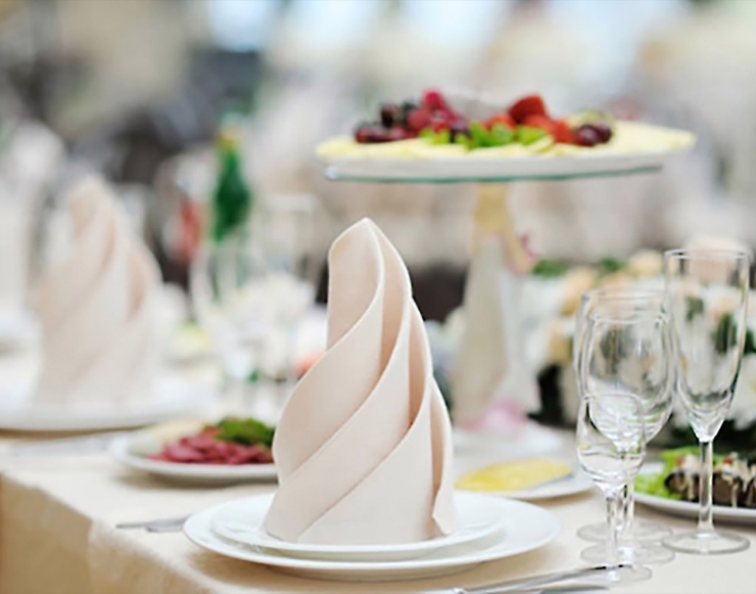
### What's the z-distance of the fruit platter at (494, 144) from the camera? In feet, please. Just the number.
6.6

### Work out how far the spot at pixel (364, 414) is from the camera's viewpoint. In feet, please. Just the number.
5.3

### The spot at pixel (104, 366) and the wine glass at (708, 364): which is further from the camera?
spot at pixel (104, 366)

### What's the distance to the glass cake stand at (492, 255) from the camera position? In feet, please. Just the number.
7.0

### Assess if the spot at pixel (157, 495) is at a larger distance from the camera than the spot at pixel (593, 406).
yes

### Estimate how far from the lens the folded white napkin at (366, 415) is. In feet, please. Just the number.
5.3

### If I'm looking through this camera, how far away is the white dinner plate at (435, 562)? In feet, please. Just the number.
5.1

